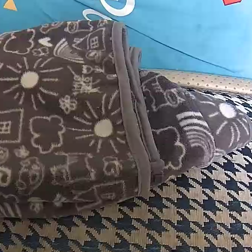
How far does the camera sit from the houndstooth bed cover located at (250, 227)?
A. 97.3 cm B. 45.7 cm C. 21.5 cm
C
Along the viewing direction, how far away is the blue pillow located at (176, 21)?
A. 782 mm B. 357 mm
B
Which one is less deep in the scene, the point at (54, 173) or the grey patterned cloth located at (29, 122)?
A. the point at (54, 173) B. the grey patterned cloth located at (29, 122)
A
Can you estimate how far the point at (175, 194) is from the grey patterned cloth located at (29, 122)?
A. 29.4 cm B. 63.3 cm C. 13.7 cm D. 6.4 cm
C
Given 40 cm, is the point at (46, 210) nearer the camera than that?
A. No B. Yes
B
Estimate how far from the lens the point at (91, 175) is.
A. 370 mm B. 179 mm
B
